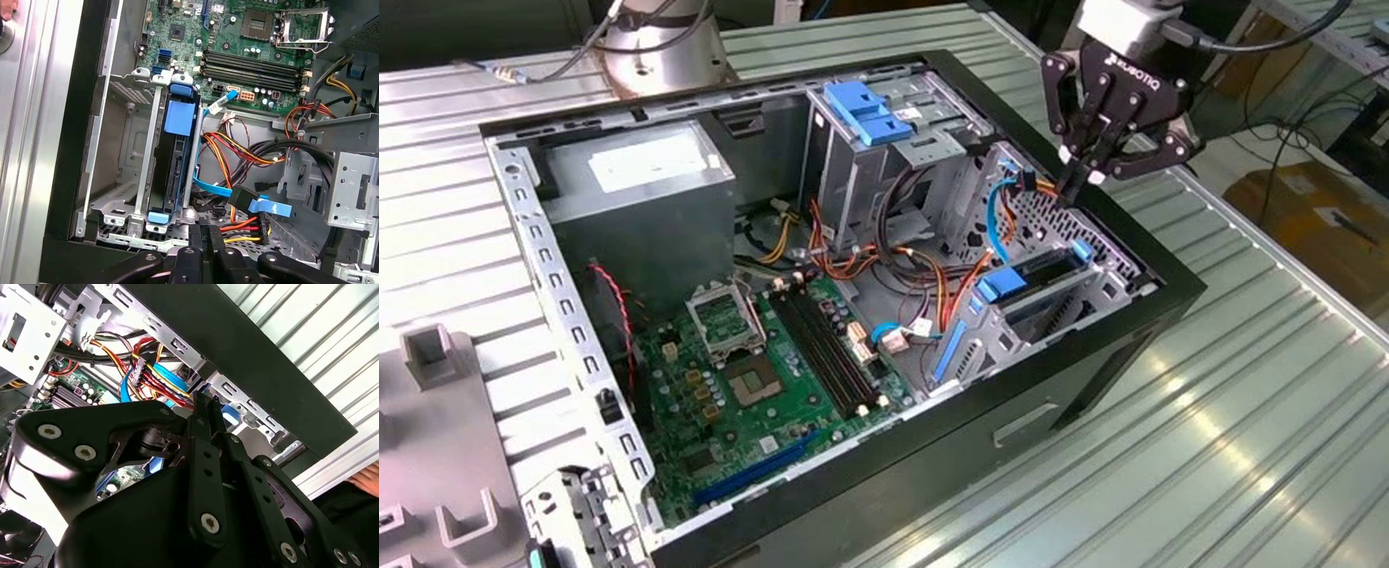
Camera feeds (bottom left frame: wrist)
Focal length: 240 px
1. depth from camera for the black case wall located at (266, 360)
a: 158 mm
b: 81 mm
a
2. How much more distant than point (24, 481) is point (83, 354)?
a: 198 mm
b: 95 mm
a
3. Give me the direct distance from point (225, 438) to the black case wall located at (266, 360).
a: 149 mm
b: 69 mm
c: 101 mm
b
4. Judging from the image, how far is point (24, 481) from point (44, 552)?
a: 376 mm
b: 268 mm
a
